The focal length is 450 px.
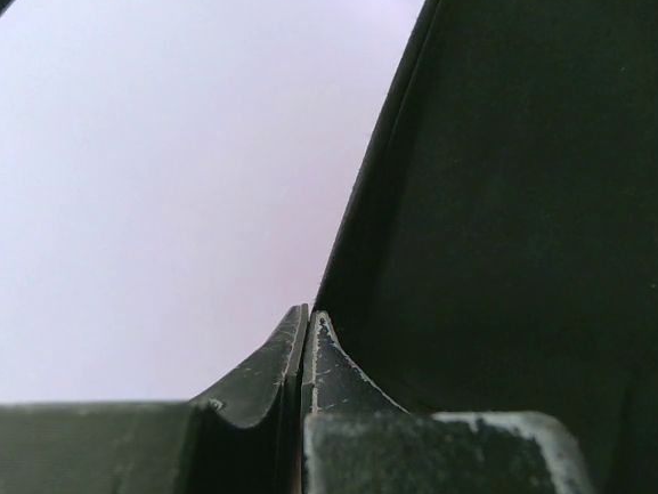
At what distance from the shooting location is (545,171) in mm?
205

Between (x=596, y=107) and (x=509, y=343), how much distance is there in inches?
4.69

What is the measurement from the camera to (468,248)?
8.00 inches

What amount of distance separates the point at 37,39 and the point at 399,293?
1.063ft

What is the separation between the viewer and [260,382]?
0.084m

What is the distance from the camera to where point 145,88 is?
1.061 feet

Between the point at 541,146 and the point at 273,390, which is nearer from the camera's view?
the point at 273,390

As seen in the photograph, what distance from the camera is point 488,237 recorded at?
0.667ft

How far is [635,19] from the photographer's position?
0.208m

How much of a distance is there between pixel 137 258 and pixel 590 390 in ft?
0.904

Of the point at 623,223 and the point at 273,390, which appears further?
the point at 623,223

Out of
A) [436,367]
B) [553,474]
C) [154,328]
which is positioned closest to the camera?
[553,474]

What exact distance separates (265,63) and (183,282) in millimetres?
173

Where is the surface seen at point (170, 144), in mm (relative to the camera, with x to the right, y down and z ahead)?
(-113, -73, 318)

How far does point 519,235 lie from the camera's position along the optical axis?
0.667ft

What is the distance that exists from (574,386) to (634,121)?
128 millimetres

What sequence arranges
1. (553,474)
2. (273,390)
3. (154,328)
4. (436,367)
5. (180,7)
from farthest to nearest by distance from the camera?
1. (180,7)
2. (154,328)
3. (436,367)
4. (273,390)
5. (553,474)

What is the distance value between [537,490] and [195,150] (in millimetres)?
320

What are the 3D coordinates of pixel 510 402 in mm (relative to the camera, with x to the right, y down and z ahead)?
(83, 71, 201)

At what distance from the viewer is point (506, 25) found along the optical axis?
0.208 meters

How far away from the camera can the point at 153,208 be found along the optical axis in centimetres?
30.9

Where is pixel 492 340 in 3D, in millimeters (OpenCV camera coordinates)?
(74, 43, 202)

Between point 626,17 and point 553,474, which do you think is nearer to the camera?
point 553,474
